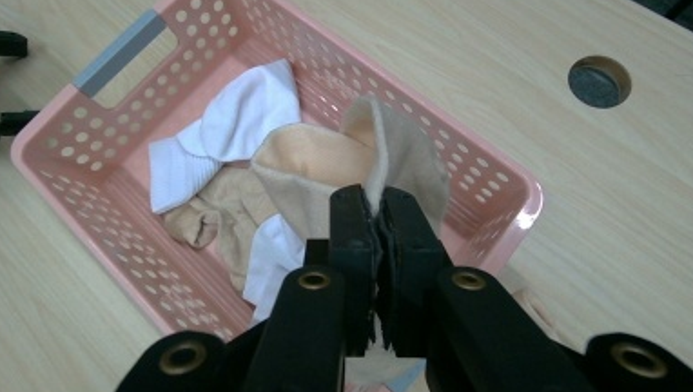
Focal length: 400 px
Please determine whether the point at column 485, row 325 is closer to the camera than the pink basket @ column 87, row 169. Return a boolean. true
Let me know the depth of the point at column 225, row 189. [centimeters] roughly 32.0 centimeters
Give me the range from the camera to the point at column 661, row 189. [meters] roughly 0.306 meters
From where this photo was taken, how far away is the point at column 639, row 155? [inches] roughly 12.4 inches
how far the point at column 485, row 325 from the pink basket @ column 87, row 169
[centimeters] roughly 34.9 centimeters
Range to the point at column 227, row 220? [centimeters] roughly 30.4 centimeters
